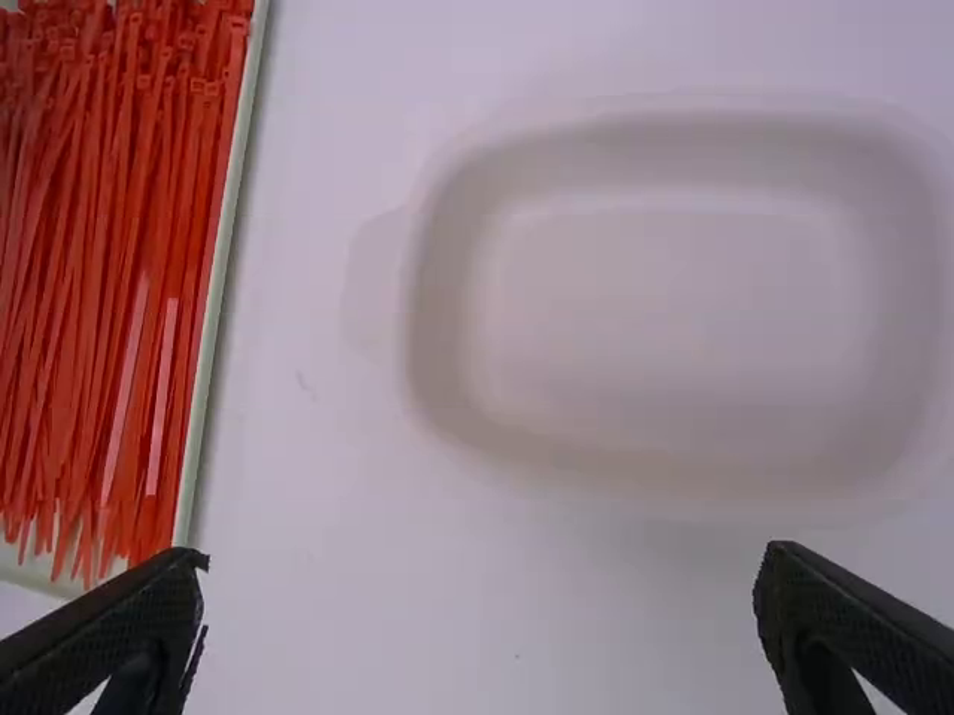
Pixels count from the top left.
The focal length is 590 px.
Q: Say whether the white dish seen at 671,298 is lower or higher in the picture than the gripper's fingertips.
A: The white dish seen at 671,298 is higher in the picture.
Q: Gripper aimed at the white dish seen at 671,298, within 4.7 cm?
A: No.
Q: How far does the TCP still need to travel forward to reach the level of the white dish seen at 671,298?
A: 15.3 cm from the fingertips.
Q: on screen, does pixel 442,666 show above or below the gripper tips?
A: In the camera image, pixel 442,666 is below the gripper tips.
